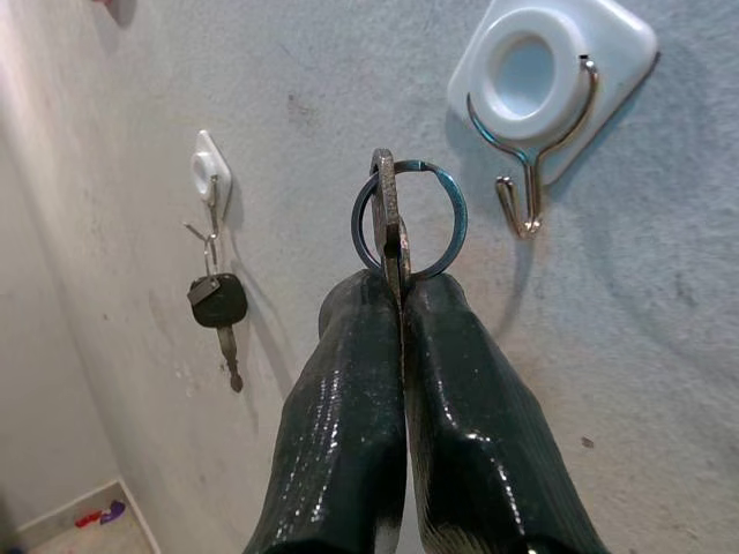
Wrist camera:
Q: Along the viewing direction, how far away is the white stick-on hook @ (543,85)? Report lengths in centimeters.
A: About 11.1 centimeters
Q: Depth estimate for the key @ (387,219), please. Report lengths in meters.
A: About 0.097 meters
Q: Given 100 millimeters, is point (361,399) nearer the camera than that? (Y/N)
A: Y
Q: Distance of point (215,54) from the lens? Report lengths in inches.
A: About 9.5 inches
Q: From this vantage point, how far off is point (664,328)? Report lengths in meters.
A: About 0.107 meters
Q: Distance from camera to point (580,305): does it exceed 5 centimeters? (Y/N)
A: Y
